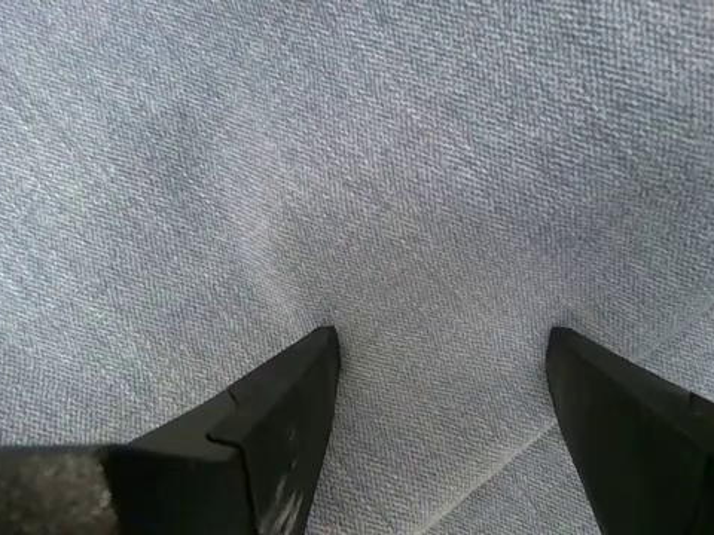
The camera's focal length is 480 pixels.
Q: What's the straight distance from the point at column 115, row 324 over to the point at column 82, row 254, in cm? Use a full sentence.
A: distance from the point at column 115, row 324 to the point at column 82, row 254 is roughly 1.8 centimetres
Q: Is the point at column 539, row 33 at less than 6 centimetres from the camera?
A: no
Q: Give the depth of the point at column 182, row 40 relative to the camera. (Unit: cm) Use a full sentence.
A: The point at column 182, row 40 sits 11.1 centimetres from the camera.
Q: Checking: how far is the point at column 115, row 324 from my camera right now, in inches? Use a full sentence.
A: Relative to the camera, the point at column 115, row 324 sits at a depth of 4.6 inches.
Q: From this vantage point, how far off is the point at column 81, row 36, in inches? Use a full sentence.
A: The point at column 81, row 36 sits 4.4 inches from the camera.
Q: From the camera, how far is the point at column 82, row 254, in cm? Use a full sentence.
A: The distance from the camera to the point at column 82, row 254 is 11.6 centimetres.
